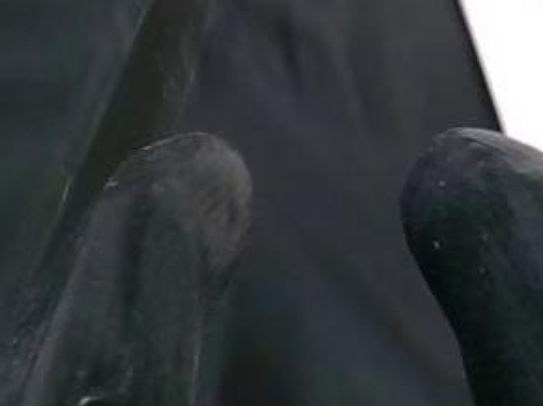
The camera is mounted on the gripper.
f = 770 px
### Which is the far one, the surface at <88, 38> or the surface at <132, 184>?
the surface at <88, 38>

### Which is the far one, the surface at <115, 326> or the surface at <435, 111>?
the surface at <435, 111>

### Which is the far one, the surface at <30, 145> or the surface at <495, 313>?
the surface at <30, 145>

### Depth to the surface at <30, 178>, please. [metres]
0.151m

